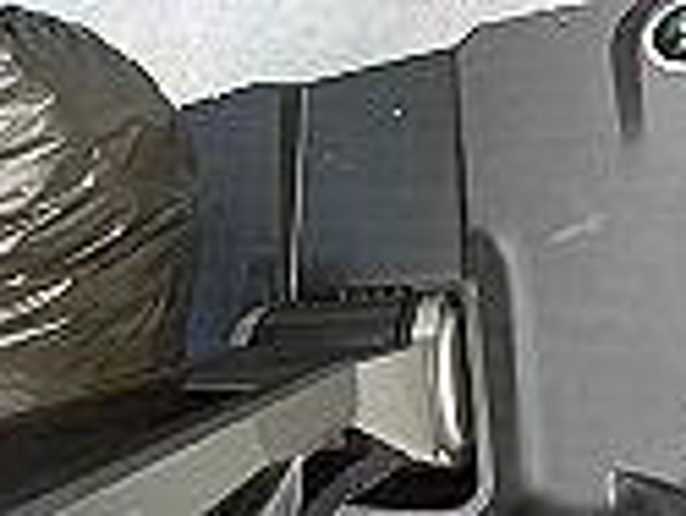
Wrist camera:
Input: What is the Euclidean distance between the spot at pixel x=156, y=178 and the spot at pixel x=469, y=354 in mm? No need to be exact. Return JSON.
Output: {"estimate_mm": 247}
Input: how far is the spot at pixel x=337, y=260 from the spot at pixel x=326, y=107 in real life
I need it in mm. No need to be exact. Return JSON.
Output: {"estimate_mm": 171}
Input: Give me the depth of the spot at pixel x=271, y=436. I need it in mm. No need to be exact. Return JSON.
Output: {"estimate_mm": 198}
Input: Along the viewing direction, how far away is the spot at pixel x=337, y=260 in mm? No need to be exact. Return JSON.
Output: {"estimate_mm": 509}
Input: Let me know the depth of the spot at pixel x=326, y=107. I need it in mm. No need to be exact. Return JSON.
Output: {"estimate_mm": 543}
